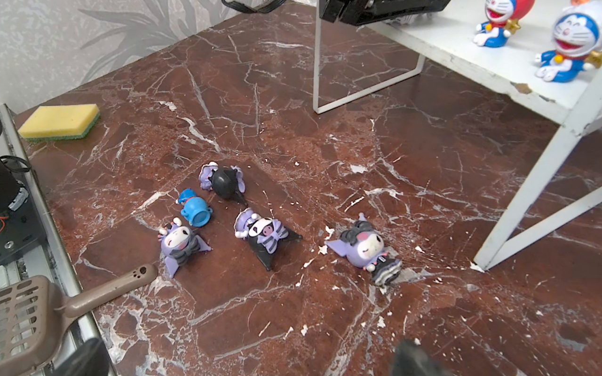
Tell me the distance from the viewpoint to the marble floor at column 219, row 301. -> 31.0 cm
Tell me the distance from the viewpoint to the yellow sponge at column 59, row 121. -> 47.0 cm
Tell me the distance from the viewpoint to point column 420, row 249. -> 35.5 cm
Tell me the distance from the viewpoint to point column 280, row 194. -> 40.0 cm
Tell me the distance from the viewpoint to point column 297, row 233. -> 36.4 cm
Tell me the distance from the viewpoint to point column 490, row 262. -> 33.8 cm
